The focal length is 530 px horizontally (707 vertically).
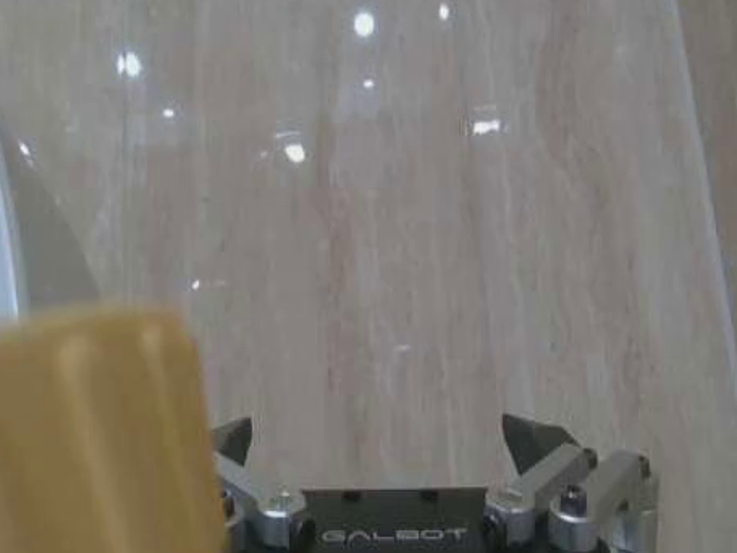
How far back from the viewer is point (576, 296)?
0.40 metres

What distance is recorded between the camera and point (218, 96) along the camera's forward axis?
0.46 meters

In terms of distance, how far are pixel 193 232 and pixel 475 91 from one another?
25.0 centimetres

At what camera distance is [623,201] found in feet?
1.32

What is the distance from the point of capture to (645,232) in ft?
1.30

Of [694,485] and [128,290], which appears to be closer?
[694,485]

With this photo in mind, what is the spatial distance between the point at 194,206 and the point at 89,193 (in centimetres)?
9.9

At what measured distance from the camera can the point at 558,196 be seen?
409mm

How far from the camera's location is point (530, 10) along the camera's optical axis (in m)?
0.44

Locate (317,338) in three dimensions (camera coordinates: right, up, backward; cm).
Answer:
(-3.9, -3.7, -41.1)

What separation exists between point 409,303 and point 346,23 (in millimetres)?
194

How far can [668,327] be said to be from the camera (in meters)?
0.38

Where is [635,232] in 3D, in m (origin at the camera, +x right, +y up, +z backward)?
(0.202, 0.025, -0.398)

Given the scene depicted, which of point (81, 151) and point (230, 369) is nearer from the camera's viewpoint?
point (230, 369)

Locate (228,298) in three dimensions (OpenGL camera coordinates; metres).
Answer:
(-0.113, -0.013, -0.425)

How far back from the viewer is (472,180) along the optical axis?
1.374 ft

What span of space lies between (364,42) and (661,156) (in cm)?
24.7

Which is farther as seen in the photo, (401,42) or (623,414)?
(401,42)

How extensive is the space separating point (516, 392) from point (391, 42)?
23.9cm

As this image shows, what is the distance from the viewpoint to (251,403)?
408 millimetres

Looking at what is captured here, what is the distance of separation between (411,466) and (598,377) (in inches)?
5.69
